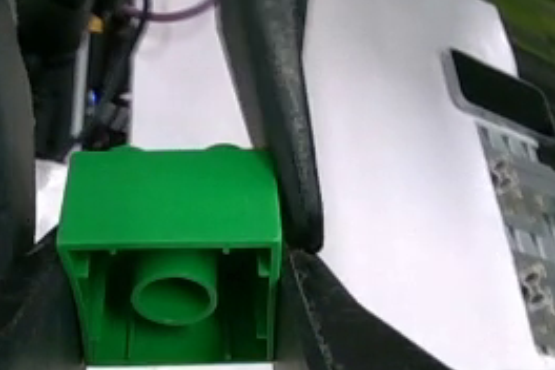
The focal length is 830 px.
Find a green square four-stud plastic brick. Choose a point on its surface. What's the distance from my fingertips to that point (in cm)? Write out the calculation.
Where the fingertips would meet: pixel (180, 251), depth ≈ 14.9 cm
Green square four-stud plastic brick: pixel (169, 244), depth ≈ 11.7 cm
Ahead = object depth − fingertip depth = 11.7 − 14.9 = -3.2 cm
Right of the fingertips ≈ 0.0 cm
Down from the fingertips ≈ -0.4 cm
Distance = √(ahead² + right² + down²) = √((-3.2)² + 0.0² + (-0.4)²) = 3.2 cm
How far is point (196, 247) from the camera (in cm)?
11.8
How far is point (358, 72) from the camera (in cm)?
77.4
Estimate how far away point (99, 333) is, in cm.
13.4
